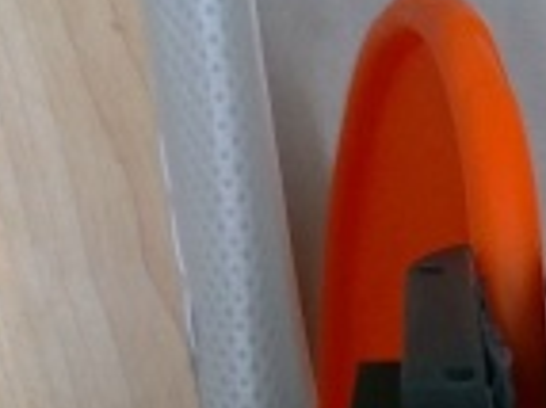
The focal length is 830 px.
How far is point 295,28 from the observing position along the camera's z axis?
256 millimetres

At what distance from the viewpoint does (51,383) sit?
261 mm

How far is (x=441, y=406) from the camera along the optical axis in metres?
0.08

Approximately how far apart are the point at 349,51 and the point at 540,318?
0.16 meters

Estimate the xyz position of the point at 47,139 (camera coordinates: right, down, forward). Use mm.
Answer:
(-63, -18, 261)

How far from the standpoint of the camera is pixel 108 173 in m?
0.26

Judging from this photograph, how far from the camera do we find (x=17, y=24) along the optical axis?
0.860 ft

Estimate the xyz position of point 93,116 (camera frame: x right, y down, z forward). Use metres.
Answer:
(-0.050, -0.025, 0.260)

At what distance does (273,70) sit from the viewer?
25.7cm

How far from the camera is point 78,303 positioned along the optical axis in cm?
26.1

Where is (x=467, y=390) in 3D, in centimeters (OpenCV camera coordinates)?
(1.8, 1.8, 7.6)

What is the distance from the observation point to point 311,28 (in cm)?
25.6

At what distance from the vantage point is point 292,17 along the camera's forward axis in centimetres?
25.6
